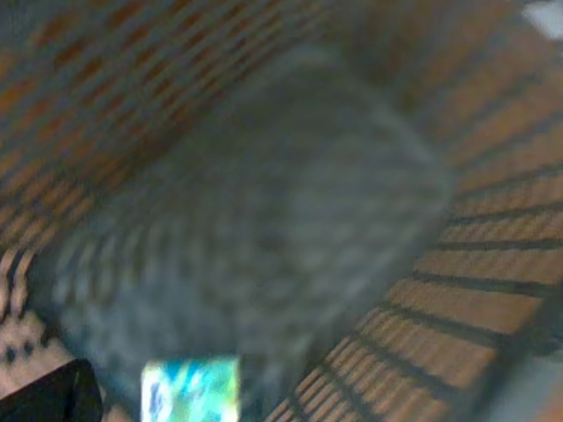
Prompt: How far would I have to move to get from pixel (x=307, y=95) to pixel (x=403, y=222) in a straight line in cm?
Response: 15.2

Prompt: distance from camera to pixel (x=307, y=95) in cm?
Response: 46.5

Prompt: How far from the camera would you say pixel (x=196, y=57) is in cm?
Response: 36.4

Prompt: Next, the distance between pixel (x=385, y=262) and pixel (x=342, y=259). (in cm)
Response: 4.1

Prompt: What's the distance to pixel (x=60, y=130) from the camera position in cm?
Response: 31.9

